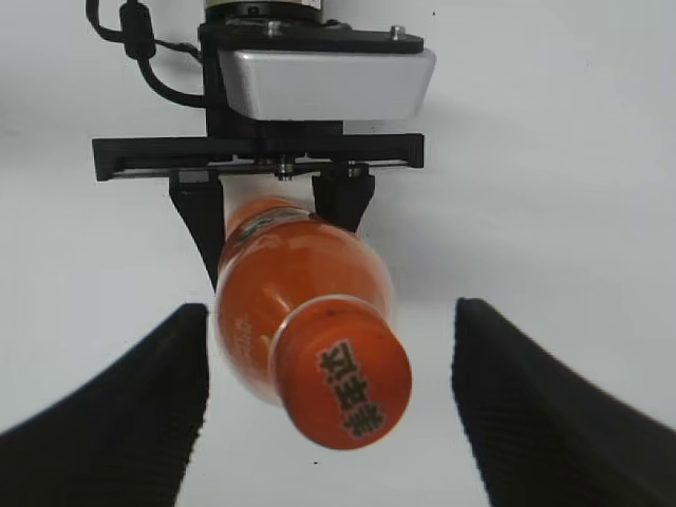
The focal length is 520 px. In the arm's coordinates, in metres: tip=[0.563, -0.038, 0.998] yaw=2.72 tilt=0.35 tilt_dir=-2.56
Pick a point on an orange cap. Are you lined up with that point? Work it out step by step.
Orange cap: pixel (343, 383)
Going straight down, the gripper lands at: (335, 342)
Offset right in the picture: about -0.001 m
Offset up in the picture: about -0.005 m
Picture right, in the arm's axes = (cos(yaw), sin(yaw)) = (cos(2.72), sin(2.72)) = (-0.912, 0.409)
Picture up, in the arm's axes = (-sin(yaw), cos(yaw)) = (-0.409, -0.912)
Move = offset right * picture right + offset up * picture up = -0.001 * (-0.912, 0.409) + (-0.005) * (-0.409, -0.912) = (0.003, 0.004) m
Goal = tip + move = (0.563, -0.038) + (0.003, 0.004) = (0.566, -0.034) m
Distance to move = sqrt(0.003^2 + 0.004^2) = 0.005 m
Lined up (within 0.02 m)? 0.005 < 0.02, so yes
